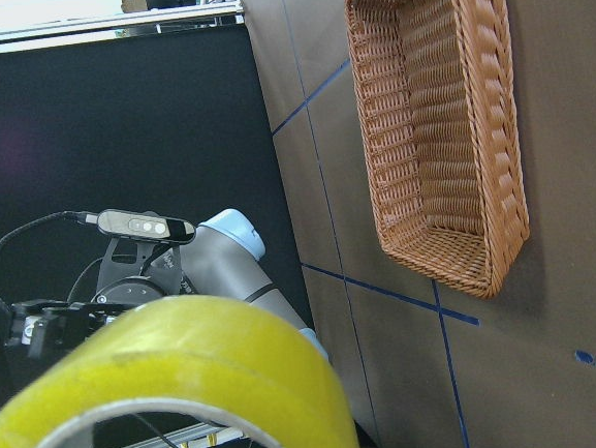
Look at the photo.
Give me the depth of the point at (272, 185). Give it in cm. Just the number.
144.4
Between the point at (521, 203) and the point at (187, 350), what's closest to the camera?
point at (187, 350)
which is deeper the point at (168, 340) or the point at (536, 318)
point at (536, 318)
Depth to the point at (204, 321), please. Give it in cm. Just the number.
11.6
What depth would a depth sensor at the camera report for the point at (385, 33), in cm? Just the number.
59.0
